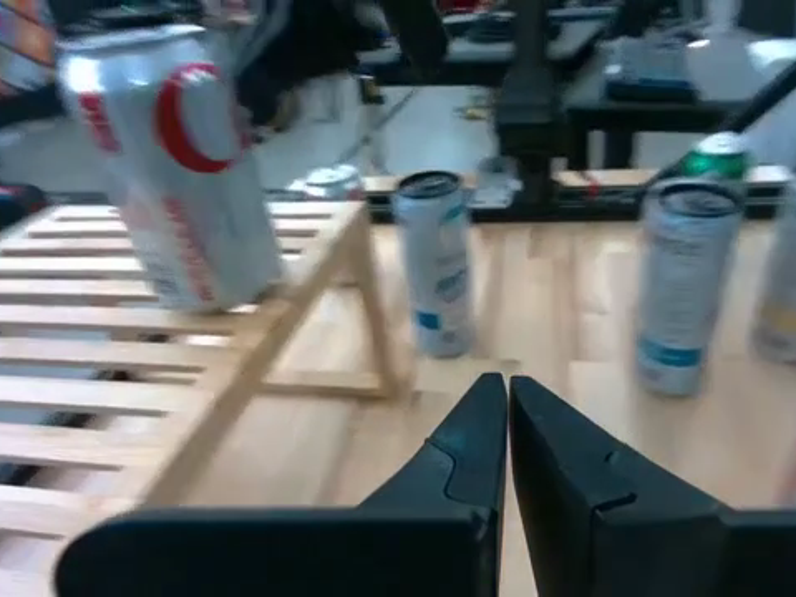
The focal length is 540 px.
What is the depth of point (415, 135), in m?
3.859
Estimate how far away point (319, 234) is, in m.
0.335
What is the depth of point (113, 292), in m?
0.290
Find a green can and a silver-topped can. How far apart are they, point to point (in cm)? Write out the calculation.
Green can: pixel (720, 158), depth ≈ 52.3 cm
Silver-topped can: pixel (428, 198), depth ≈ 40.6 cm
Gap in the image plane ≈ 28.6 cm
Depth gap = 52.3 - 40.6 = 11.7 cm
Straight-line distance = √(gap in the image plane² + depth gap²) = √(28.6² + 11.7²) = 30.9 cm
